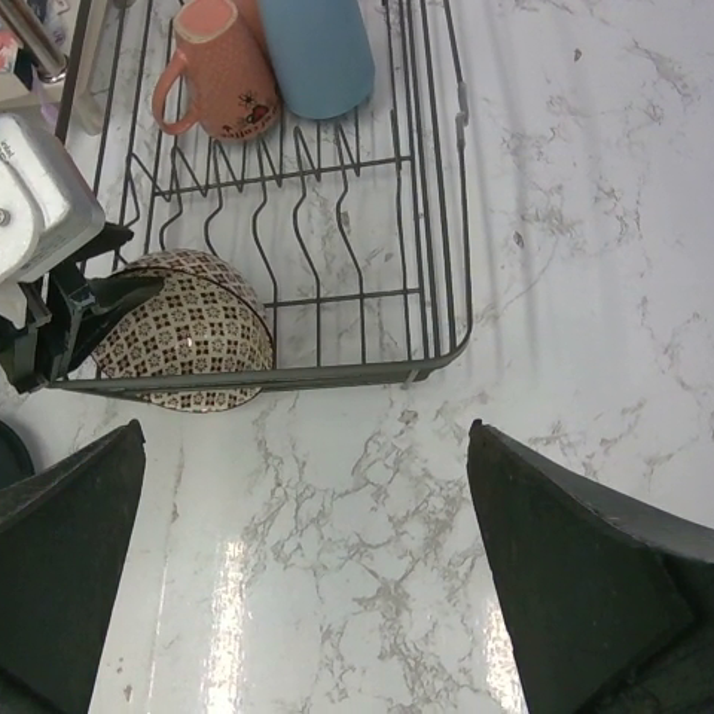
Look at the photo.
<question>How far must I push the gripper forward so the fingertips line up with the small pink mug located at x=232, y=89? (in m) Reply in plain English.</question>
<answer>Something like 0.342 m.</answer>
<question>From the jaws, how far left or right is the beige patterned bowl located at x=197, y=327? (in m) Reply in plain English.</question>
<answer>Around 0.069 m to the left.</answer>
<question>Along the approach direction, how far must the gripper still advance to reach the light-blue cup located at x=319, y=45? (in m) Reply in plain English.</question>
<answer>About 0.341 m.</answer>
<question>How far forward, along the gripper's axis, is the beige patterned bowl located at x=197, y=327 from the tips of the jaws? (in m) Reply in plain English.</question>
<answer>0.173 m in the pointing direction.</answer>
